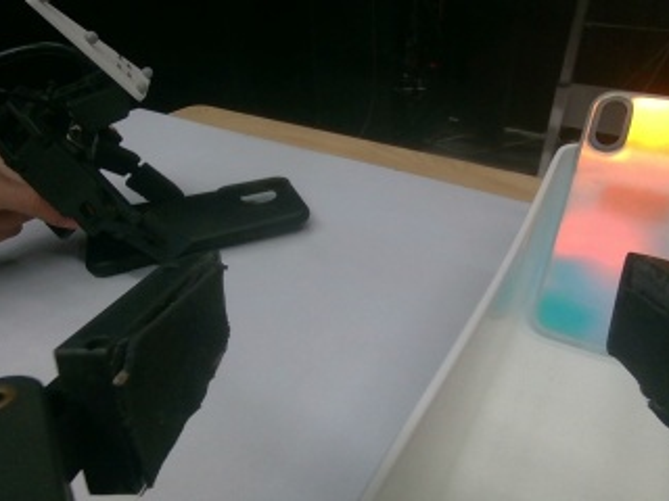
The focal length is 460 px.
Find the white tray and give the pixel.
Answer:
(473, 418)

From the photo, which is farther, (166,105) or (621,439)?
(166,105)

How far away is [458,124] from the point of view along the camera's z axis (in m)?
2.031

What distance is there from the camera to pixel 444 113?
208.5 cm

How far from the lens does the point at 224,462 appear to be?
0.707 ft

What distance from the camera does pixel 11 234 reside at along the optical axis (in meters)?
0.328

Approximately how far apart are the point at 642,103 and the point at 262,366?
257mm

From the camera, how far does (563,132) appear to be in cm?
169.6

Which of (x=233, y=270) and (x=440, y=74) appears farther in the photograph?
(x=440, y=74)

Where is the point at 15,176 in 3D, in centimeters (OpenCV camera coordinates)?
(-19.7, -4.6, 29.7)

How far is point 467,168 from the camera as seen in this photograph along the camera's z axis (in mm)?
496

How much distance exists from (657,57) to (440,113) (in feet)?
2.889

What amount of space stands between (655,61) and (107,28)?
63.77 inches

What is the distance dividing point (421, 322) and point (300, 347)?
0.249 ft

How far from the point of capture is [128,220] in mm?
305

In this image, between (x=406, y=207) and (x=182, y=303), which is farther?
(x=406, y=207)

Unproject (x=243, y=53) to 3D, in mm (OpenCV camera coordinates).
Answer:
(-293, -646, 1506)

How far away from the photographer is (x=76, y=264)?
0.353 meters
